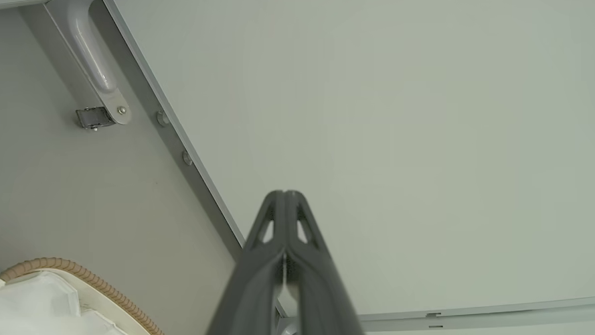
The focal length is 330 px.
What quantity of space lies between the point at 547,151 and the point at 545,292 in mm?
361

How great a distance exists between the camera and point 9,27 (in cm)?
45.6

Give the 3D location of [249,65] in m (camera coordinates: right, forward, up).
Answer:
(-0.085, 0.583, 0.182)

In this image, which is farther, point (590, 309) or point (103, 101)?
point (590, 309)

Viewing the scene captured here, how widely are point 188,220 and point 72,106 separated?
1.100 feet

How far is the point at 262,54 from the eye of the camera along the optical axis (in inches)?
22.44

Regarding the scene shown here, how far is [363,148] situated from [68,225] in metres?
0.515

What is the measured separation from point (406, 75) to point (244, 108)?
0.951 feet

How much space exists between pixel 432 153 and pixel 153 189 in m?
0.548

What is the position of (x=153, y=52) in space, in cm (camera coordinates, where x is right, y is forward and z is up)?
(-26.9, 59.9, 21.6)

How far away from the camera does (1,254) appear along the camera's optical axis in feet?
1.242

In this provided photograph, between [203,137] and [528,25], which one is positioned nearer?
[528,25]

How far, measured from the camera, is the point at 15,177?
41.7 centimetres

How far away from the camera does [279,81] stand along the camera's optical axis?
1.927ft

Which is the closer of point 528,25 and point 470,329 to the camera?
point 528,25

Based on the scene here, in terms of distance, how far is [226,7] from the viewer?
542 millimetres

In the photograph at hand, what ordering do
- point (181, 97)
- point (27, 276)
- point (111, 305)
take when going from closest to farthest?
1. point (27, 276)
2. point (111, 305)
3. point (181, 97)

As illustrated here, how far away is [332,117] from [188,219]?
15.89 inches

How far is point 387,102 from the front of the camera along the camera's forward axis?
1.885 ft

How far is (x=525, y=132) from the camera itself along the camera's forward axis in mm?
551

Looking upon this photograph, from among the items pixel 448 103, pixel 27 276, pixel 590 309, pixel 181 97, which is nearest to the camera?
pixel 27 276

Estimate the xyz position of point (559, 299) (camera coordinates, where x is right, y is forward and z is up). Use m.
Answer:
(0.578, 0.719, -0.290)

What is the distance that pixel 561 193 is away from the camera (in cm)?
58.9
